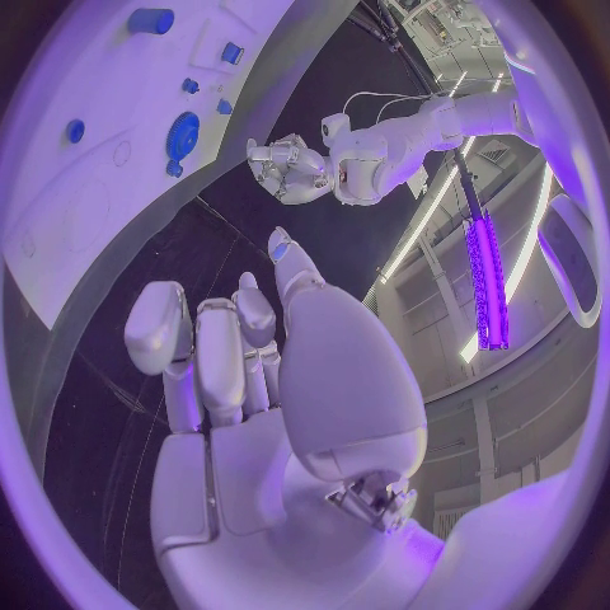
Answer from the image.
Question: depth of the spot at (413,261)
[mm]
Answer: 2727 mm

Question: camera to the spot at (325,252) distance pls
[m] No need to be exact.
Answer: 1.13 m

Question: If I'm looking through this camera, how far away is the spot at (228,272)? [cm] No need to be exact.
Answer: 86 cm

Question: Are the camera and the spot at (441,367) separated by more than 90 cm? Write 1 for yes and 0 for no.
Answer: 1

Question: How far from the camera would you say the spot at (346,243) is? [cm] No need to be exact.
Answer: 113 cm

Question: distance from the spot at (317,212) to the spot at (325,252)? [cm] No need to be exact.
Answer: 22 cm

